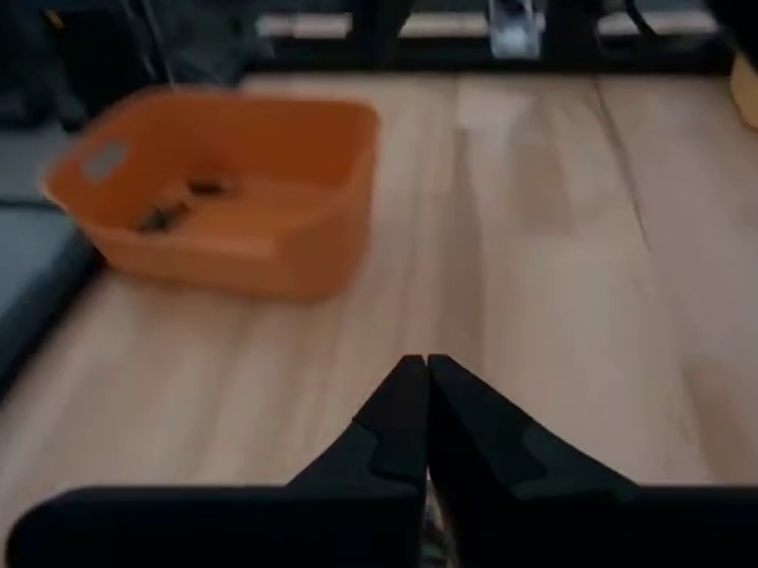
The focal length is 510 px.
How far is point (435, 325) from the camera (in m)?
0.317
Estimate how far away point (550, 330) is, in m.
0.310
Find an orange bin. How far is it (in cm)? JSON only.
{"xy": [210, 182], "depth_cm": 43.5}
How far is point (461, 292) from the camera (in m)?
0.335
